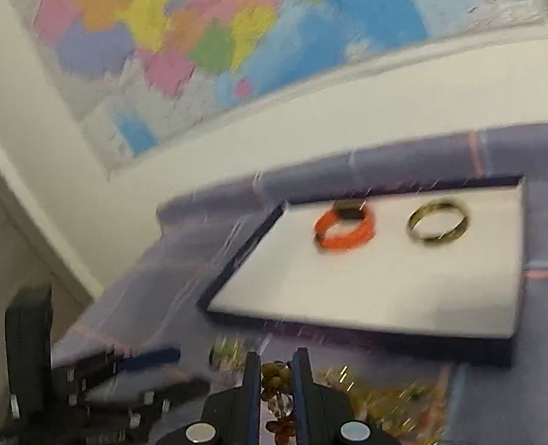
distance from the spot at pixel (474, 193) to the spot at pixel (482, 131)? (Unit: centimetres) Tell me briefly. 9.7 cm or so.
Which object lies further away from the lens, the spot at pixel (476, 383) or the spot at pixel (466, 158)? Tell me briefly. Looks like the spot at pixel (466, 158).
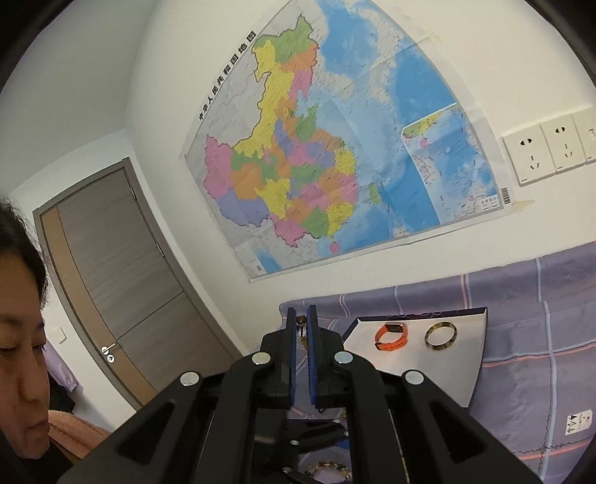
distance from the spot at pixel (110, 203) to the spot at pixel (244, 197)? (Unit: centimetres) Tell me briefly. 130.1 cm or so.
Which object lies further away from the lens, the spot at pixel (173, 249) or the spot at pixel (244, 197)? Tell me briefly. Looks like the spot at pixel (173, 249).
